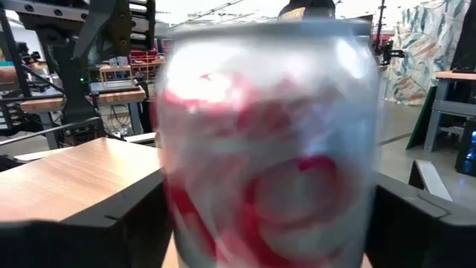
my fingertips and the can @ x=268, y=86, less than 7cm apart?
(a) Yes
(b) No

a

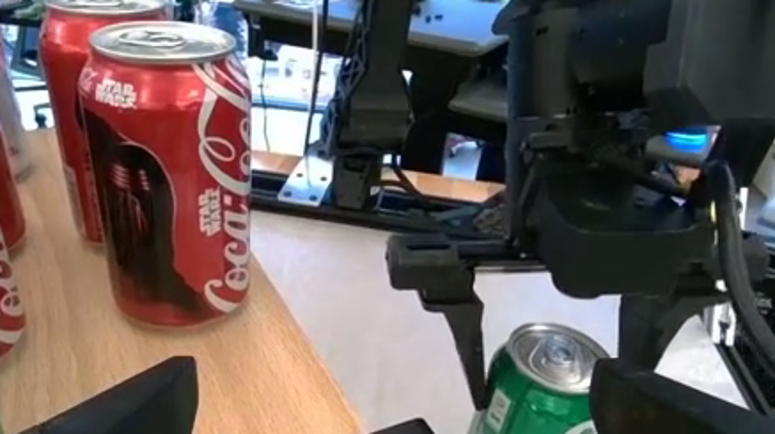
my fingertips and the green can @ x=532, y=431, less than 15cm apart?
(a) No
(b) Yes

a

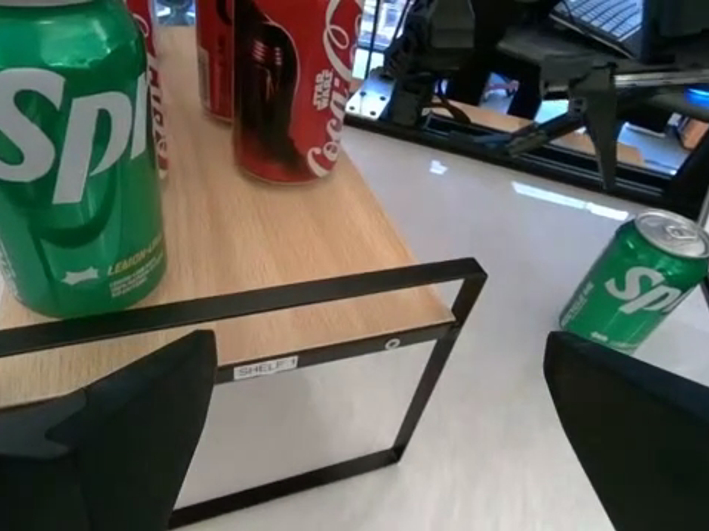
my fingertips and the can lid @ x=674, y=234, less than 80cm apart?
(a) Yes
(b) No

a

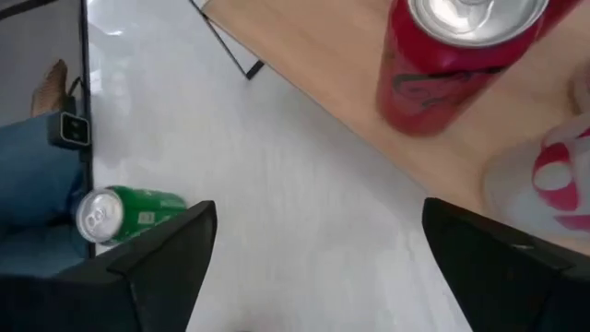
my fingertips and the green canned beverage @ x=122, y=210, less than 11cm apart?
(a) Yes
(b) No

b

